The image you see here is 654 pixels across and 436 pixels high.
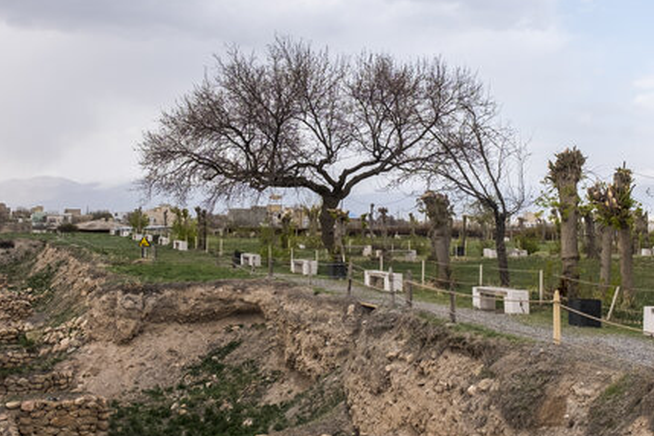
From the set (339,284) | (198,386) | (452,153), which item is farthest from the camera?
(452,153)

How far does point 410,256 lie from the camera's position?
40.2 metres

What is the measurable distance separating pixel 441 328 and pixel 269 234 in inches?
1226

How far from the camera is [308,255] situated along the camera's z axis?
37518 mm

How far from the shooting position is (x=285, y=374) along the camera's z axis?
18452 millimetres

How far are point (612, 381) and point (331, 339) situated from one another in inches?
320

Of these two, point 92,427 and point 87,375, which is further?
point 87,375

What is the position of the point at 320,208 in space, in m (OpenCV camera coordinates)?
(-0.23, -0.44, 40.84)

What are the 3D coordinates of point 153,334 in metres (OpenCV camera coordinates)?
(-4.19, 2.85, 21.49)

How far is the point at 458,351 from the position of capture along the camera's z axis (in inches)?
529

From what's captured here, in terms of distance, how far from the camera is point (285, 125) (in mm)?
38443

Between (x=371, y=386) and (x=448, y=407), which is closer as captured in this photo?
(x=448, y=407)

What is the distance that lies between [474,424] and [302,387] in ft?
20.9

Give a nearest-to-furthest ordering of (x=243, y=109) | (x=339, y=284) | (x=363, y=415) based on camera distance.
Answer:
(x=363, y=415) → (x=339, y=284) → (x=243, y=109)

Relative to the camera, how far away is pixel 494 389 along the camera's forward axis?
11.7m

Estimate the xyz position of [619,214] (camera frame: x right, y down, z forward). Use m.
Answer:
(7.18, -0.08, 20.91)

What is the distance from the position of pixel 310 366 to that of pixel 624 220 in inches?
339

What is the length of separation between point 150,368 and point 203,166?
64.2 feet

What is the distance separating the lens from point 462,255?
1662 inches

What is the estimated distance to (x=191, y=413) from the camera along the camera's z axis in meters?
17.8

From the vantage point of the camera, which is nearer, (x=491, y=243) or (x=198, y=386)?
(x=198, y=386)

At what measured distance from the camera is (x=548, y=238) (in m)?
67.1

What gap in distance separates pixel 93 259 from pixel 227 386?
14.2 meters
